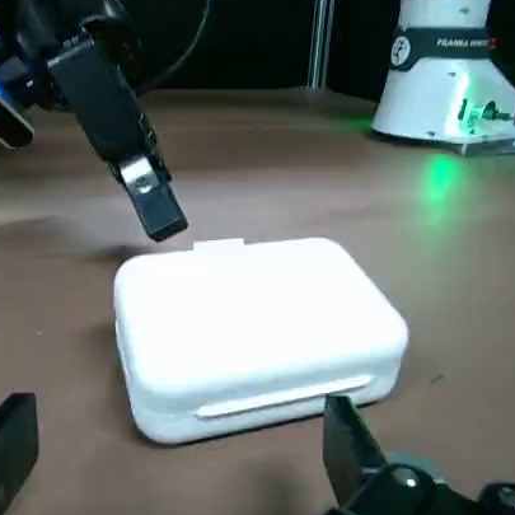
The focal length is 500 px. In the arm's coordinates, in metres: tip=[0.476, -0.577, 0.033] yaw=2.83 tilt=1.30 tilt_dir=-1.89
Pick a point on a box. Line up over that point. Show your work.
Box: pixel (239, 333)
Going straight down, the gripper lands at: (184, 474)
Gap right in the image ≈ 0.019 m
Gap up in the image ≈ 0.027 m
Image right, in the arm's axes = (cos(yaw), sin(yaw)) = (cos(2.83), sin(2.83)) = (-0.952, 0.307)
Image up, in the arm's axes = (-sin(yaw), cos(yaw)) = (-0.307, -0.952)
Move = gap right × image right + gap up × image up = 0.019 × (-0.952, 0.307) + 0.027 × (-0.307, -0.952) = (-0.026, -0.020) m
New position = tip + move = (0.476, -0.577) + (-0.026, -0.020) = (0.450, -0.597) m
Length of the move = √((-0.026)² + (-0.020)²) = 0.033 m
Already lined up (within 0.02 m)? 0.033 ≥ 0.02, so no
